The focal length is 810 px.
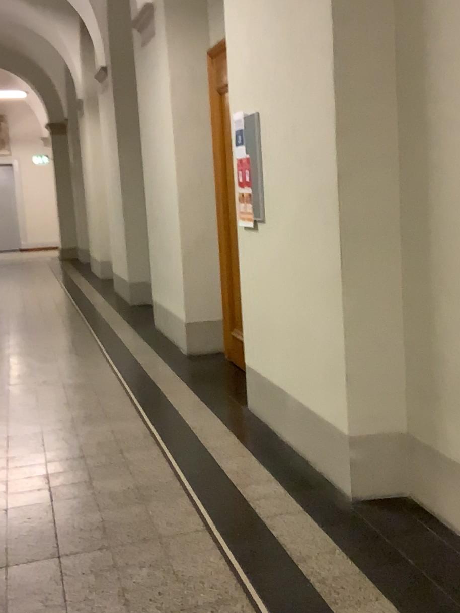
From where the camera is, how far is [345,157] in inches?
135

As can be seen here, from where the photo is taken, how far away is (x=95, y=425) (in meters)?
5.00

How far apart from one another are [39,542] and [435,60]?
2.51 metres

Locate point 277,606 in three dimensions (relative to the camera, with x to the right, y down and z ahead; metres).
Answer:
(0.16, 1.02, 2.75)

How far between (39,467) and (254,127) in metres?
2.19

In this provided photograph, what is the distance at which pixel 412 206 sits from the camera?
11.2 ft

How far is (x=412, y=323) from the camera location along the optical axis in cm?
350

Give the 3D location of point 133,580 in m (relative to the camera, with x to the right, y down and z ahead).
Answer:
(-0.35, 1.01, 3.01)

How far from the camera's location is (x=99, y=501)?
379 cm

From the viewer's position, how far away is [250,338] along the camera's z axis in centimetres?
498

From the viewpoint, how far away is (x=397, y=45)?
10.9 ft

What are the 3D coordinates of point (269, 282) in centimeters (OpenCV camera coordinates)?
(22, -14, 449)

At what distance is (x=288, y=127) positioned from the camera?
12.9ft

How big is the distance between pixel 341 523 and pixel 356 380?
62 cm

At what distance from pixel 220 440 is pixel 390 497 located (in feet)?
4.14

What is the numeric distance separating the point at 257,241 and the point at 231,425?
114cm

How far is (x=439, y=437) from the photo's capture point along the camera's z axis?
11.0 feet
